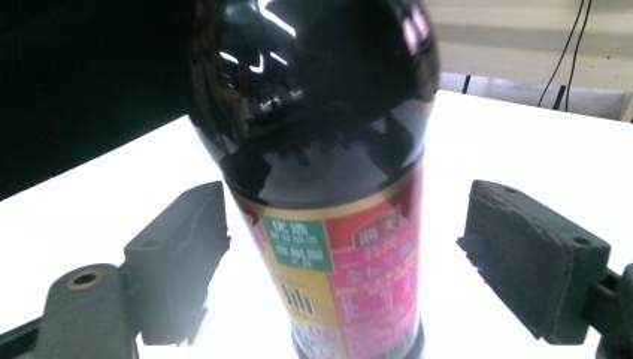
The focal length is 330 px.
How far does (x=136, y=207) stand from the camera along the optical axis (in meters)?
0.314

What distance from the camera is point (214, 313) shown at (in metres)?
0.207

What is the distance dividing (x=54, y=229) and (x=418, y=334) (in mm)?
338

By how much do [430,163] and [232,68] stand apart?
9.98 inches

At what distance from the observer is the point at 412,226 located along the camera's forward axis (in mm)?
95

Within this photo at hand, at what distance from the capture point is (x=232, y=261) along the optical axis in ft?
0.783

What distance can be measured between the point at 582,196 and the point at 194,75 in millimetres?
271

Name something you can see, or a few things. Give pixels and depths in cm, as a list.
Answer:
- bottle [321,150]: 6.7 cm

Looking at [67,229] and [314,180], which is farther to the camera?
[67,229]

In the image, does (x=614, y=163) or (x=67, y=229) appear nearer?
(x=614, y=163)

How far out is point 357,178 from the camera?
0.073m

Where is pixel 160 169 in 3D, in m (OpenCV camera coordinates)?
(-0.174, -0.010, 0.363)

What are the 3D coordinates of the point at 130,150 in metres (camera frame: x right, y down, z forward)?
(-0.238, -0.037, 0.415)

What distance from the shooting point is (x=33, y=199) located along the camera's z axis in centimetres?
35.7

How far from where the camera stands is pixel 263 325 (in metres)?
0.194

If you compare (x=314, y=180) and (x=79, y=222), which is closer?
(x=314, y=180)

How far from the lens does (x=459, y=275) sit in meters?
0.198

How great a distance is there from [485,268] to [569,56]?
1.388 metres
